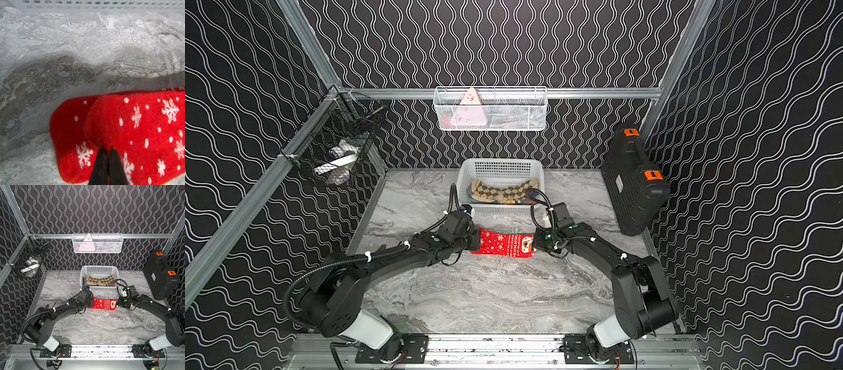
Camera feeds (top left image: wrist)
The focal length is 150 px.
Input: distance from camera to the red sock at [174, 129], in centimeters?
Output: approximately 14.6 centimeters
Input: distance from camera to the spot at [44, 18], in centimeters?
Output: approximately 18.2 centimeters
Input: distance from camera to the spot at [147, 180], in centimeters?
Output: approximately 13.3 centimeters
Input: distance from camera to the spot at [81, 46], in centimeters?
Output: approximately 18.4 centimeters
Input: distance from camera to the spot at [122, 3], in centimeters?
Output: approximately 16.1 centimeters
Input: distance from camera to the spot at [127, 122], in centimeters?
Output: approximately 12.5 centimeters
